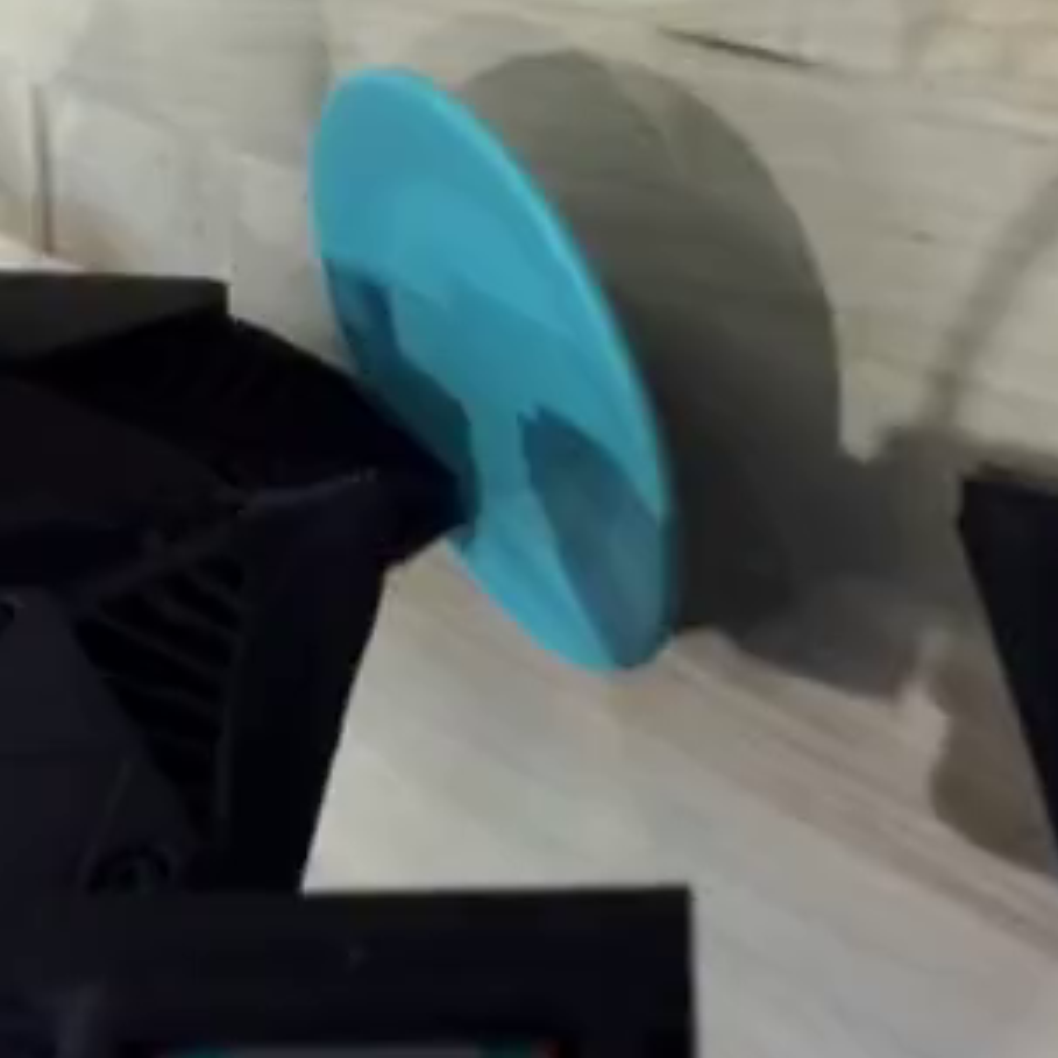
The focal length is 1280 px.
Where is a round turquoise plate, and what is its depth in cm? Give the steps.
Pixel: (490, 354)
Edges: (339, 84), (659, 645)
Size in the image = √((659 - 339)² + (645 - 84)²) = 646 px
Real size ≈ 11.3 cm
Distance = focal length · real size / size in the image = 1280 · 11.3 / 646 = 22.4 cm
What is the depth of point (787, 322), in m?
0.221
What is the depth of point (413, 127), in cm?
21.2
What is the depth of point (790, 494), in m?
0.228
